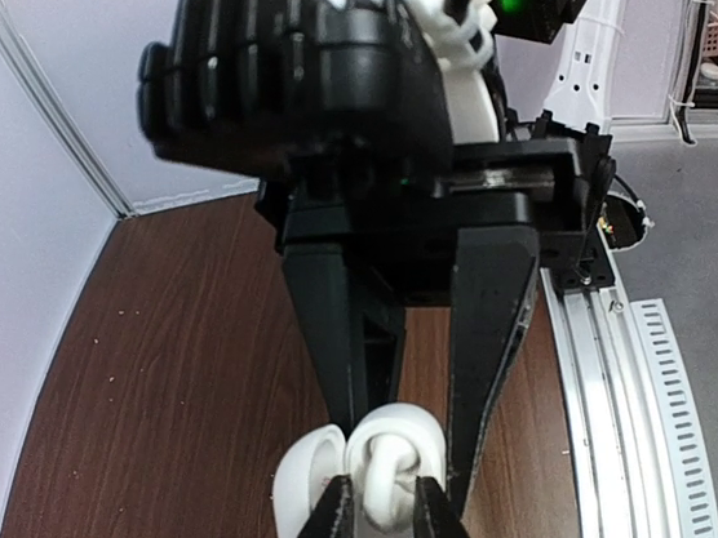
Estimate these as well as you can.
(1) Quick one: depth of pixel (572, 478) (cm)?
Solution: 31.1cm
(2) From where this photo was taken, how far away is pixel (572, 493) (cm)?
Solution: 30.2cm
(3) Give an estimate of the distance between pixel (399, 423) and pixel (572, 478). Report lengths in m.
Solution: 0.311m
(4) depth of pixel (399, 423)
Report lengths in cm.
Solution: 9.5cm
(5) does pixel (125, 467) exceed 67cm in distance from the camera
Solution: No
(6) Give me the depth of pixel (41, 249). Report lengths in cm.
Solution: 59.6cm
